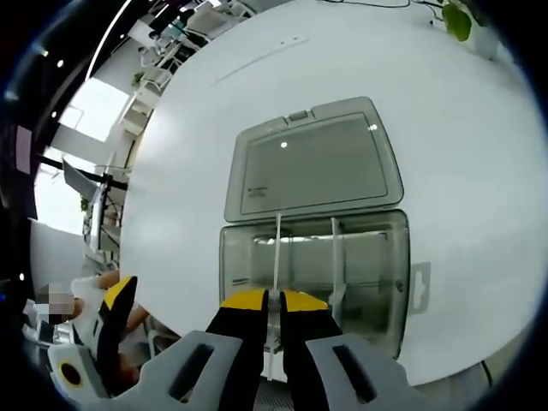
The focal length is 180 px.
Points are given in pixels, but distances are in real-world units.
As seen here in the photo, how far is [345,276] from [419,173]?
12.3cm

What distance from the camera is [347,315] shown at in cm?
13.7

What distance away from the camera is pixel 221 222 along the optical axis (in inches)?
9.24

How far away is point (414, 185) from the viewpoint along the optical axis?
5.19 inches

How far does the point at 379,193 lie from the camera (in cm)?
12.0

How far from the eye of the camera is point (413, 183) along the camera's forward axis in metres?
0.132

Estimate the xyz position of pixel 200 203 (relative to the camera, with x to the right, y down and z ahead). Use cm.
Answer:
(-11.4, -0.9, 26.5)

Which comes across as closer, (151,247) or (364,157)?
(364,157)

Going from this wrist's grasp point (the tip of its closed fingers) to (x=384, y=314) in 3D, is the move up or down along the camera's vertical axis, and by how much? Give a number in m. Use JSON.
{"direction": "down", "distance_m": 0.033}

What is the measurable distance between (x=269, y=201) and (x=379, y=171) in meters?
0.102

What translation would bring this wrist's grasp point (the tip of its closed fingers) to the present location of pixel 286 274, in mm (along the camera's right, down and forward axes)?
(8, 4, 49)

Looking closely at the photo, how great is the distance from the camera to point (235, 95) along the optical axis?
29.3cm

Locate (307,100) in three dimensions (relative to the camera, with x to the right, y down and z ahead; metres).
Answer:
(0.045, -0.146, 0.209)

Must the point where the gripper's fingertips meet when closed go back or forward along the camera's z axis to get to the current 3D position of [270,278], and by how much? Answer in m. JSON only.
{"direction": "forward", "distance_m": 0.057}

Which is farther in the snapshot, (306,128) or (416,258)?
(306,128)

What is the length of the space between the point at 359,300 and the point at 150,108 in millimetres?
4803

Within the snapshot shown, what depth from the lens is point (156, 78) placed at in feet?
6.588

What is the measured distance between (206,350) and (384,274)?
0.146m

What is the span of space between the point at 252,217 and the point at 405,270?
13.8cm

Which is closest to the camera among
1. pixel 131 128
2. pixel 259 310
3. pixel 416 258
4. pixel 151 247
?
pixel 259 310

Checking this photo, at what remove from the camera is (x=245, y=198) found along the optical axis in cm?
18.5

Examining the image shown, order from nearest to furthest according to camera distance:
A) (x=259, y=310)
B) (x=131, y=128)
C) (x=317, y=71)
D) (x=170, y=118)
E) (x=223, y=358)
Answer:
(x=223, y=358)
(x=259, y=310)
(x=317, y=71)
(x=170, y=118)
(x=131, y=128)

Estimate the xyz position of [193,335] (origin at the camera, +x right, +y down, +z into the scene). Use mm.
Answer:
(-32, 50, 54)

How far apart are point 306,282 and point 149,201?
1.370 feet

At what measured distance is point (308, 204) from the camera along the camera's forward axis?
0.489 feet

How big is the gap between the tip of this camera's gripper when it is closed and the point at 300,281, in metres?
0.047

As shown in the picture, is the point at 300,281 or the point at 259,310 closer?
the point at 259,310
